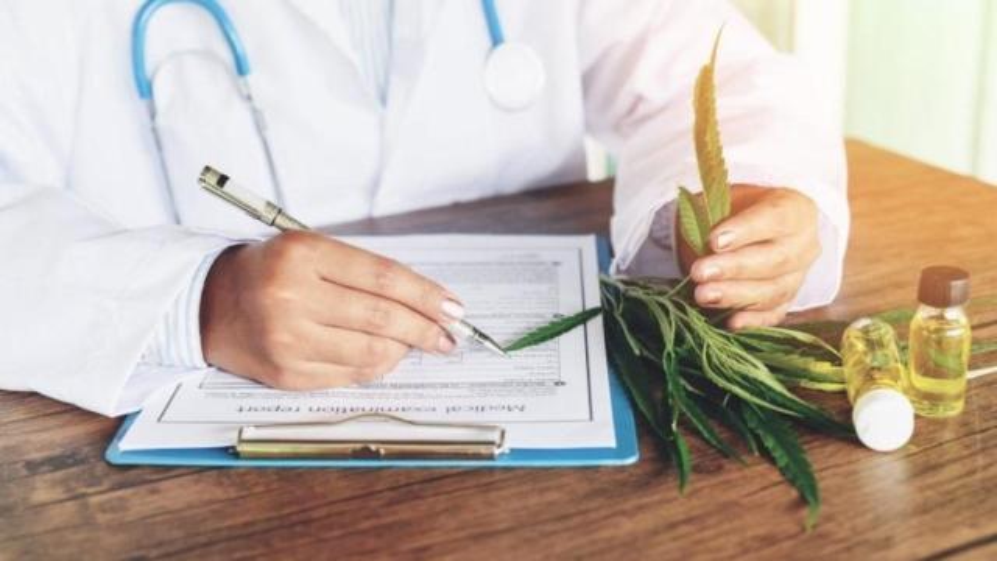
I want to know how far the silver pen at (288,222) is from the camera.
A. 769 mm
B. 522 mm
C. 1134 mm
A.
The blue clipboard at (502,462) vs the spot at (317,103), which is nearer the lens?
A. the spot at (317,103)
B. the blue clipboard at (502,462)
B.
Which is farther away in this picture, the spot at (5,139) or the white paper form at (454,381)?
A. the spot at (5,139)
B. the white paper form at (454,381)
A.
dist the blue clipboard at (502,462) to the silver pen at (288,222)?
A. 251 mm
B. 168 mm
B.
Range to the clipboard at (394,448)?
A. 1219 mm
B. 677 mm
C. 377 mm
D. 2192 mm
B.
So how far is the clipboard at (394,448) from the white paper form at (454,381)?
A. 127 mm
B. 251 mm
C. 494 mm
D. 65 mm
D.
